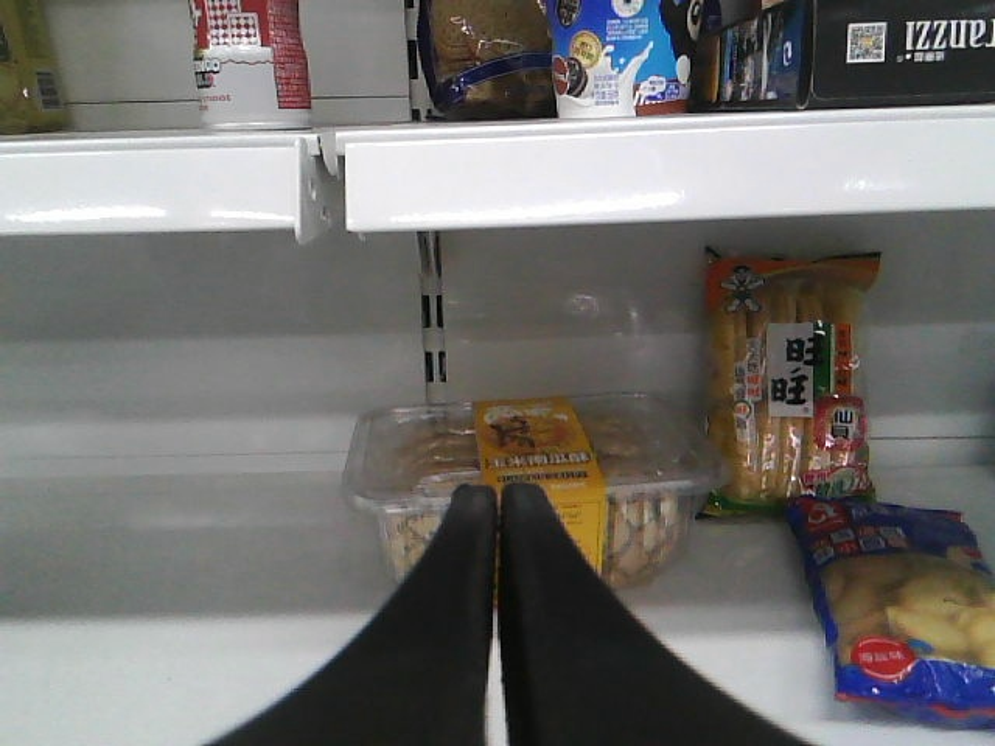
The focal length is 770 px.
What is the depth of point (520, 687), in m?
0.082
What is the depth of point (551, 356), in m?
0.652
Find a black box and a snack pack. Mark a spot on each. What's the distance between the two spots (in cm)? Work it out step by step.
Black box: pixel (810, 53), depth ≈ 26.6 cm
Snack pack: pixel (785, 404), depth ≈ 57.6 cm
Offset in the image plane ≈ 18.0 cm
Depth offset = 57.6 - 26.6 = 31.0 cm
Distance = √(offset in the image plane² + depth offset²) = √(18.0² + 31.0²) = 35.8 cm
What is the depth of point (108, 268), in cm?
63.7
